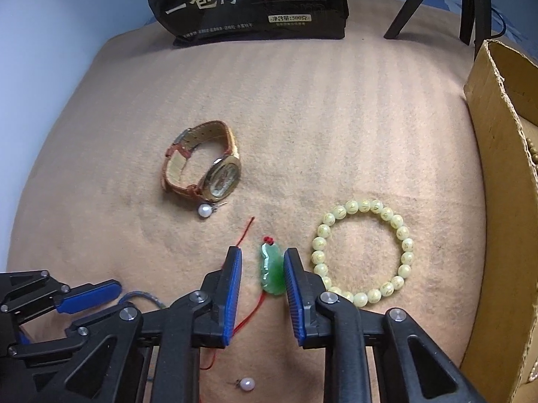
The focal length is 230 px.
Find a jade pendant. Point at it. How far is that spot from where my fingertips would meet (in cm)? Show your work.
Where the fingertips would meet: at (260, 256), depth ≈ 12.9 cm
Jade pendant: at (272, 257), depth ≈ 12.8 cm
Forward = object depth - fingertip depth = 12.8 - 12.9 = -0.1 cm
Right of the fingertips ≈ 0.7 cm
Down from the fingertips ≈ 0.1 cm
Distance = √(forward² + right² + down²) = √((-0.1)² + 0.7² + 0.1²) = 0.7 cm
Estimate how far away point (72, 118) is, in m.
0.291
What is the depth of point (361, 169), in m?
0.135
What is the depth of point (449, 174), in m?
0.115
